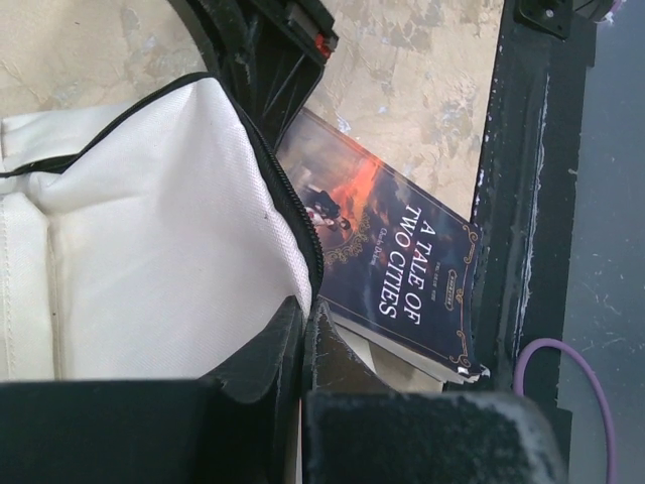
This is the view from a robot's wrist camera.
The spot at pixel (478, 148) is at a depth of 38.6 centimeters.
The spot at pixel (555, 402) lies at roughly 34.3 centimeters from the camera.
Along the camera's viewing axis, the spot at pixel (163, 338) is 20.6 centimeters out.
